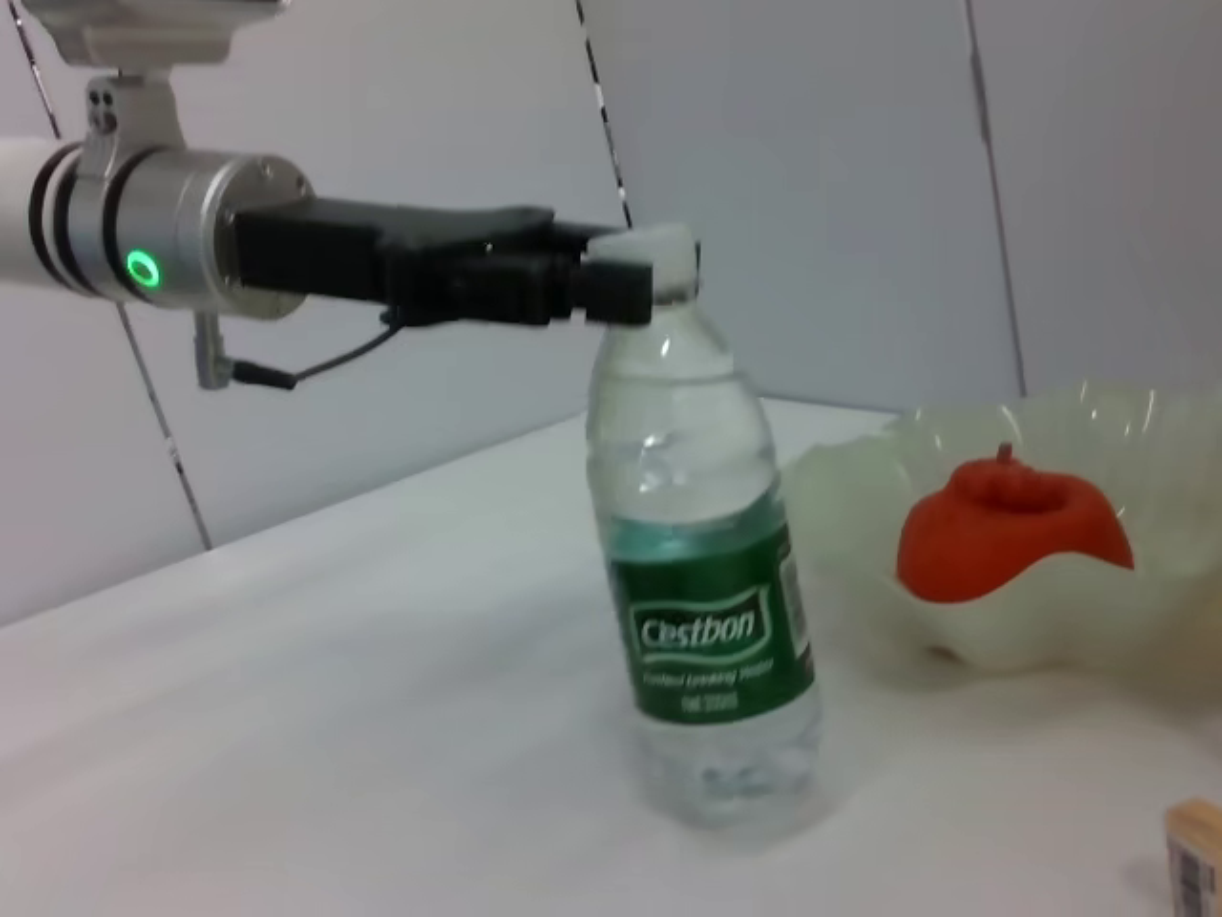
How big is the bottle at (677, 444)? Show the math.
True size ≈ 19.3 cm
Edge pixels: (637, 232), (748, 822)
Size in the image = √((748 - 637)² + (822 - 232)²) = 600 px
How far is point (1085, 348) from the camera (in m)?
0.621
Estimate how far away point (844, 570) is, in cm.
45.7
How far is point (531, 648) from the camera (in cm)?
54.7
